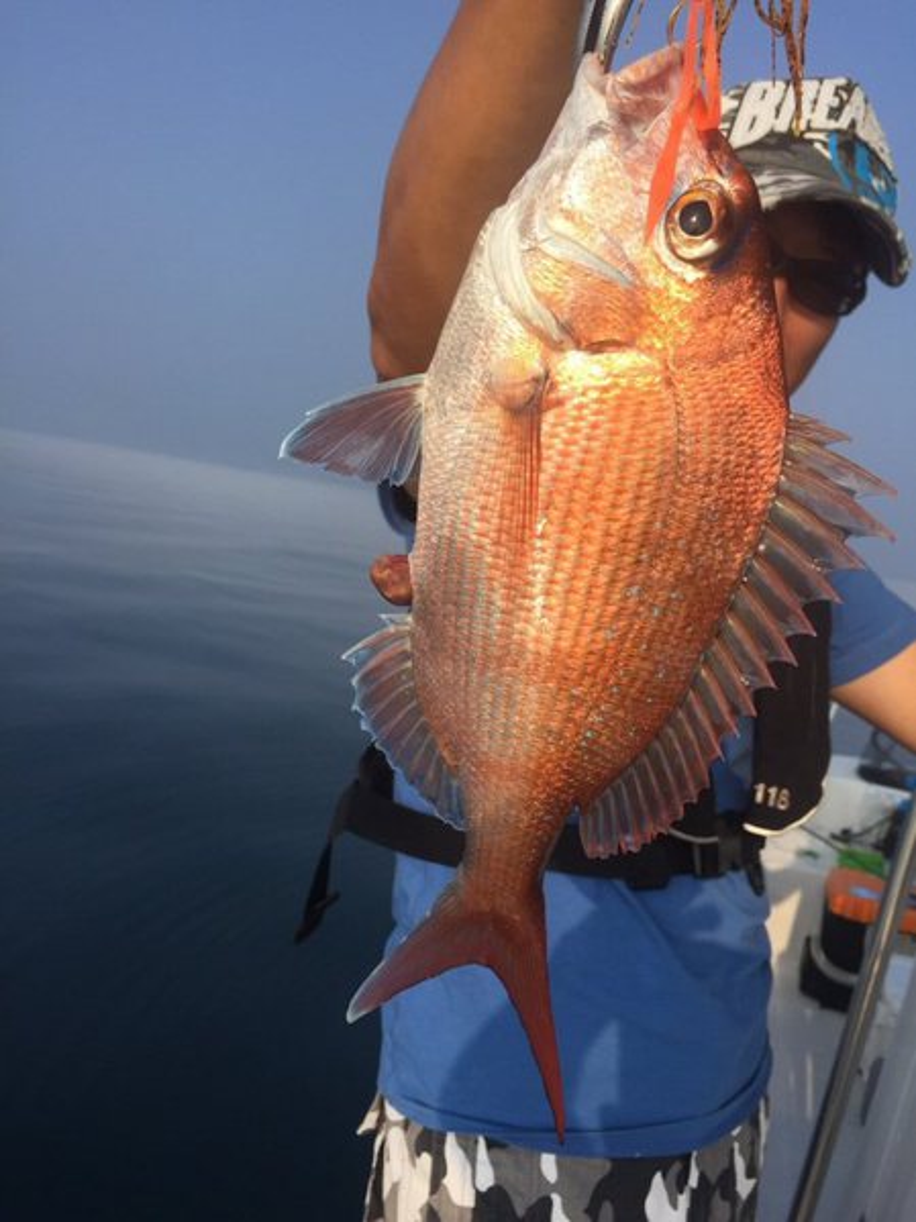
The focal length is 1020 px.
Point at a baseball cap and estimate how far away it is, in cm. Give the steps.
Pixel: (821, 158)
Edge pixels: (745, 84), (910, 260)
Apparent span = √((910 - 745)² + (260 - 84)²) = 241 px
True span ≈ 20.5 cm
Distance from the camera = focal length · true span / apparent span = 1020 · 20.5 / 241 = 86.8 cm
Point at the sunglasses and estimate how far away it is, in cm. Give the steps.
Pixel: (821, 282)
Edge pixels: (772, 264), (863, 298)
Apparent span = √((863 - 772)² + (298 - 264)²) = 97 px
True span ≈ 8.8 cm
Distance from the camera = focal length · true span / apparent span = 1020 · 8.8 / 97 = 92.5 cm
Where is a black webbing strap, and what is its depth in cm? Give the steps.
Pixel: (566, 853)
Edge pixels: (329, 833), (757, 861)
Apparent span = √((757 - 329)² + (861 - 833)²) = 429 px
True span ≈ 37.7 cm
Distance from the camera = focal length · true span / apparent span = 1020 · 37.7 / 429 = 89.6 cm
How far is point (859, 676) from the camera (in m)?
0.99
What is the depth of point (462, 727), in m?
0.64
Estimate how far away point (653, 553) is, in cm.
59.2
